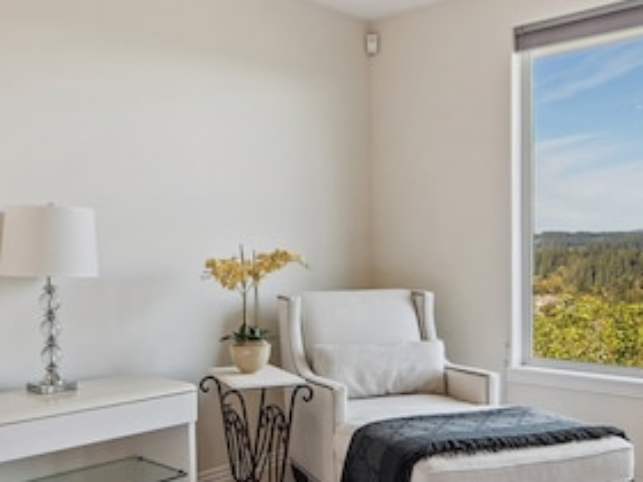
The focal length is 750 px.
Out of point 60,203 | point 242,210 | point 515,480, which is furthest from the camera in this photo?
point 242,210

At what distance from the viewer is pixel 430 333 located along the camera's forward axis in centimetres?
390

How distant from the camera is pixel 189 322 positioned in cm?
358

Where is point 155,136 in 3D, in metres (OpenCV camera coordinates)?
(-0.75, -0.46, 3.50)

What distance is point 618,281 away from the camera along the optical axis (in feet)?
12.3

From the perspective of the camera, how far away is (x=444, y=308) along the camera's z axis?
4224 millimetres

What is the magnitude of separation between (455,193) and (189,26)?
1.63m

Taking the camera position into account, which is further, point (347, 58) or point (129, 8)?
point (347, 58)

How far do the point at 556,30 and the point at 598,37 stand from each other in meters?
0.21

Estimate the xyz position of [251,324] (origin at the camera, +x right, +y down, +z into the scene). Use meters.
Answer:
(-0.36, 0.44, 3.84)

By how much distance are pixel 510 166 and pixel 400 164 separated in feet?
2.31

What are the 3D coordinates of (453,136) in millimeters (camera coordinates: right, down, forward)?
(725, -560, 4212)

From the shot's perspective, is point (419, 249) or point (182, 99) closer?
point (182, 99)

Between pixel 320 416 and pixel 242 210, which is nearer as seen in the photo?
pixel 320 416

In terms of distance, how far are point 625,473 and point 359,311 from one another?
1526 millimetres

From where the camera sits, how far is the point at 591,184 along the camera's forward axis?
3.88m

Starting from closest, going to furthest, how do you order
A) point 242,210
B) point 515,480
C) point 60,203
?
point 515,480
point 60,203
point 242,210

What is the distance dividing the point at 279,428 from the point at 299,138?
1.60 metres

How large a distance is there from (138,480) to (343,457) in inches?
33.0

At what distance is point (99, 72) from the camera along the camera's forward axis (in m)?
3.31

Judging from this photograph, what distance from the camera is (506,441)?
8.37 ft

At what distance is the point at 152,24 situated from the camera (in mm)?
3520

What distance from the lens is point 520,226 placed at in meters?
4.01
